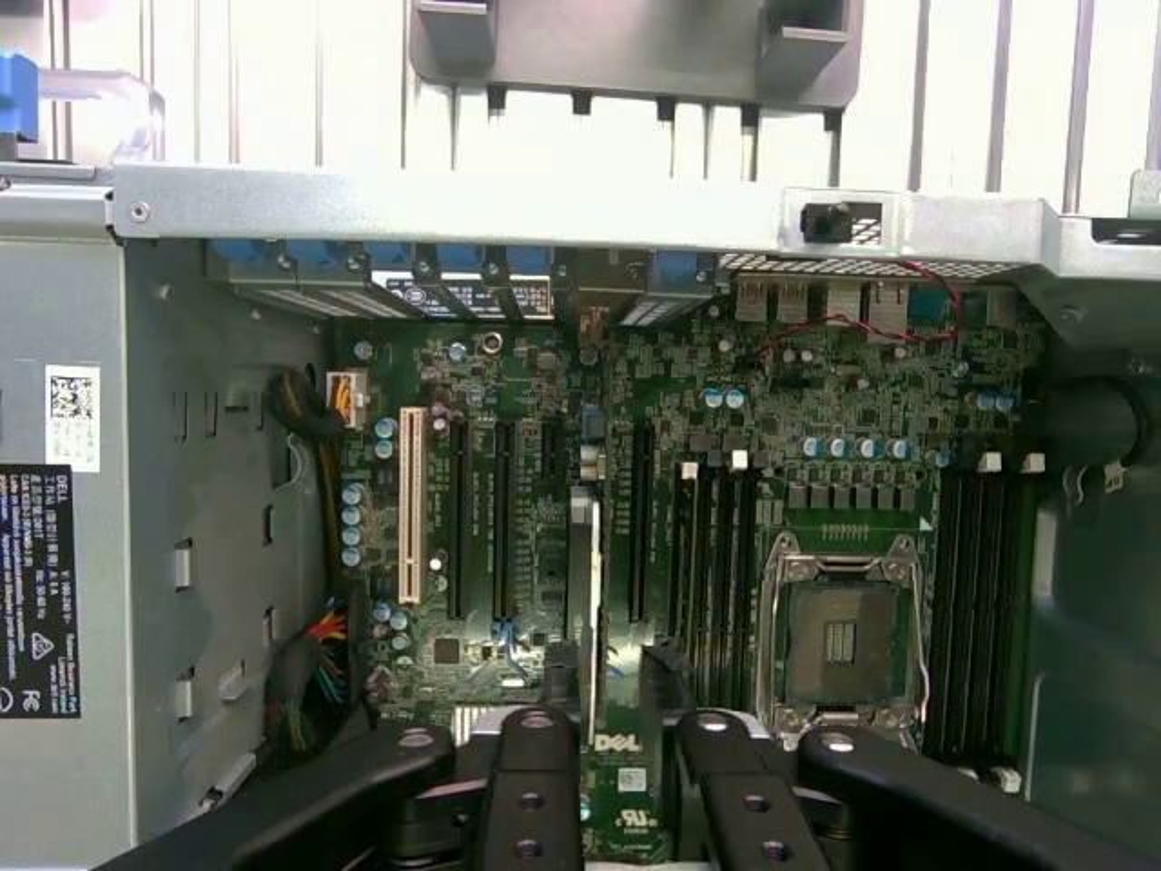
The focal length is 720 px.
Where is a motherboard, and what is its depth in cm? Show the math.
Position in the image: (712, 481)
Edges: (371, 604), (961, 540)
Apparent size = √((961 − 371)² + (604 − 540)²) = 593 px
Physical size ≈ 27.2 cm
Distance from the camera = focal length × physical size / apparent size = 720 × 27.2 / 593 = 33.0 cm
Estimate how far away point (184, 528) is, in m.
0.203
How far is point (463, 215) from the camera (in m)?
0.168
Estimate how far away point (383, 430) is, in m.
0.313
